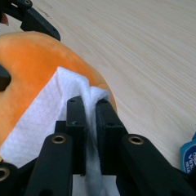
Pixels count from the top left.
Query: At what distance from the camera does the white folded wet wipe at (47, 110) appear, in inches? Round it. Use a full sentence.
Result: The distance from the camera to the white folded wet wipe at (47, 110) is 4 inches.
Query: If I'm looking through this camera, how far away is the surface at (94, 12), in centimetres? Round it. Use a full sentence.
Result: The distance between the lens and the surface at (94, 12) is 37 centimetres.
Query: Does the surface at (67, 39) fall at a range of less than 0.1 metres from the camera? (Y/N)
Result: N
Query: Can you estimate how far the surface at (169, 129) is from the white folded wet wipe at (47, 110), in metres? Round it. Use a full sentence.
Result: The straight-line distance between the white folded wet wipe at (47, 110) and the surface at (169, 129) is 0.16 metres.
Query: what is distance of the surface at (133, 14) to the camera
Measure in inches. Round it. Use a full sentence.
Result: The depth of the surface at (133, 14) is 15 inches.
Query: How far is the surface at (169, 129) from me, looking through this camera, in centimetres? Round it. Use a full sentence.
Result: The surface at (169, 129) appears at a camera distance of 22 centimetres.
